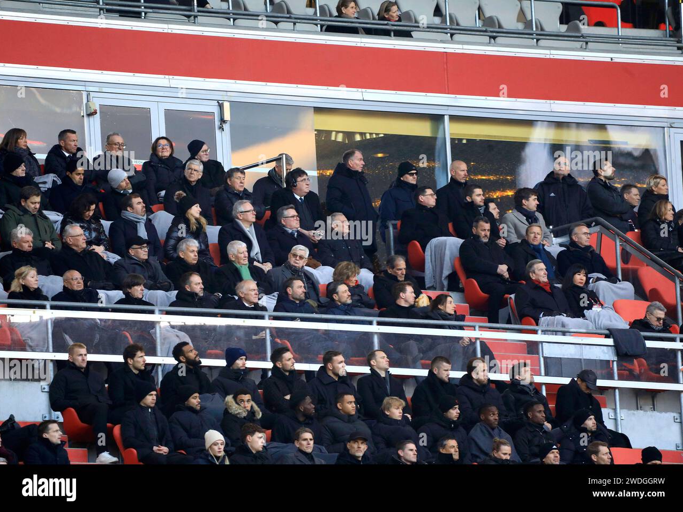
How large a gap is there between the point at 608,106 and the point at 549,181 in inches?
83.9

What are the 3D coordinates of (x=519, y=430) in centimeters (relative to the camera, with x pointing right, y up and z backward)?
(135, -132, -1137)

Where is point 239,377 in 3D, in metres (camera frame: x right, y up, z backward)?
(-0.75, -0.89, -10.95)

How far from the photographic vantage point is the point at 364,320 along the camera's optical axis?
11.8 meters

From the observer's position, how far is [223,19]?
630 inches

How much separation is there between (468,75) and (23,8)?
4.86 meters

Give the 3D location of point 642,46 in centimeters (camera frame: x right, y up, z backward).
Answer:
(352, 245, -1753)

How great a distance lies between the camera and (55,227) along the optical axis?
41.3 ft

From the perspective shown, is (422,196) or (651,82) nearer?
(422,196)

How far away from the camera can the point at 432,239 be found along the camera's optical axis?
13757 millimetres

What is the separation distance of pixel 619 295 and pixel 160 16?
564 centimetres

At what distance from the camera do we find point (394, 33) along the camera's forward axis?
16.4m

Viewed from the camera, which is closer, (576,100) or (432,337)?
(432,337)

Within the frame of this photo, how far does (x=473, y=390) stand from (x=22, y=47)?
6151 millimetres

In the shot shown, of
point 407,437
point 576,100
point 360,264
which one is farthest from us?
point 576,100

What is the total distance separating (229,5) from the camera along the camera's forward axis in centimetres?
1584

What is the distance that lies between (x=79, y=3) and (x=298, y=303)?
4766mm

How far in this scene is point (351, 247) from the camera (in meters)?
13.6

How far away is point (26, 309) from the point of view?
10.7m

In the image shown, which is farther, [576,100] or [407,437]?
[576,100]

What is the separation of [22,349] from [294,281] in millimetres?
2374

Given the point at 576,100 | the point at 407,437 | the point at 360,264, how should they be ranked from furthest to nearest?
the point at 576,100 > the point at 360,264 > the point at 407,437
